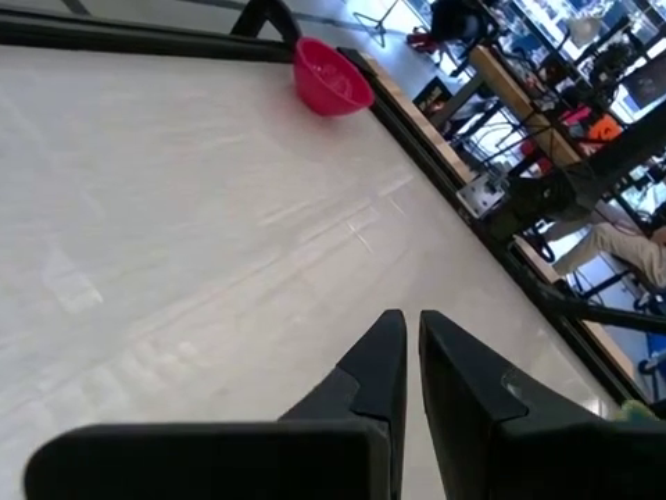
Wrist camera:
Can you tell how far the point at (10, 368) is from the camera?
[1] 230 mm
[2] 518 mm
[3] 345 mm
1
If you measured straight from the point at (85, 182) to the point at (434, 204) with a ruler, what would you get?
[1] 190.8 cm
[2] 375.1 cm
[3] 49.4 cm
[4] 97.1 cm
3
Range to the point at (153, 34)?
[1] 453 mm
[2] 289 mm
1
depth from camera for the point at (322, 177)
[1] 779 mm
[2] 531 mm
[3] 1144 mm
2
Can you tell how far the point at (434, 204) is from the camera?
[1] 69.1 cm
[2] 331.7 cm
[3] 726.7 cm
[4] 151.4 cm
1
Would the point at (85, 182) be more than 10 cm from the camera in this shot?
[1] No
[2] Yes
2
